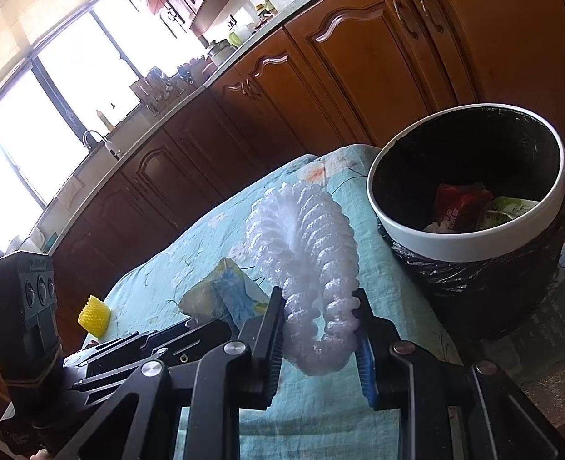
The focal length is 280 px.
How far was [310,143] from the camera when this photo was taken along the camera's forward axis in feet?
4.076

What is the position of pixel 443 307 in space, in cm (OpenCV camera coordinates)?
(13.4, 6.7, 20.1)

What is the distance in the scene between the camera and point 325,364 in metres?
0.088

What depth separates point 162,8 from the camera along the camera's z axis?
145.7 centimetres

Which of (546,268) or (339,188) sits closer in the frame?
(546,268)

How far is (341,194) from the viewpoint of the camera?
0.322 meters

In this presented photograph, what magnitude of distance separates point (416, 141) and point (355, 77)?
59.0cm

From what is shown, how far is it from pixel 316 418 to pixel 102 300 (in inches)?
67.50

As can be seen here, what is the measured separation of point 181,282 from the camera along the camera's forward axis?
449 millimetres

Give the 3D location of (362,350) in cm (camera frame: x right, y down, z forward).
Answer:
(2.3, 3.7, 7.7)

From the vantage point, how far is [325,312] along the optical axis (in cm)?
9.0

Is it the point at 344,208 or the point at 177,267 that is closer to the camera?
the point at 344,208

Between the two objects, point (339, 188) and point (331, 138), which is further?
point (331, 138)

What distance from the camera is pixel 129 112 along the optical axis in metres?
1.677

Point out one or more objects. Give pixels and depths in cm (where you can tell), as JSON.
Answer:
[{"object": "small yellow foam net", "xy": [94, 316]}, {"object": "white foam fruit net", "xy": [305, 257]}, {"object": "trash bin", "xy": [469, 236], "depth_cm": 15.1}, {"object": "red packet", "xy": [461, 199], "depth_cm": 25.7}]

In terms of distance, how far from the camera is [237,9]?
147.1cm

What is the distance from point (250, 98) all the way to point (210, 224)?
0.955 m

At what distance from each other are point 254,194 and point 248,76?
88.6 cm
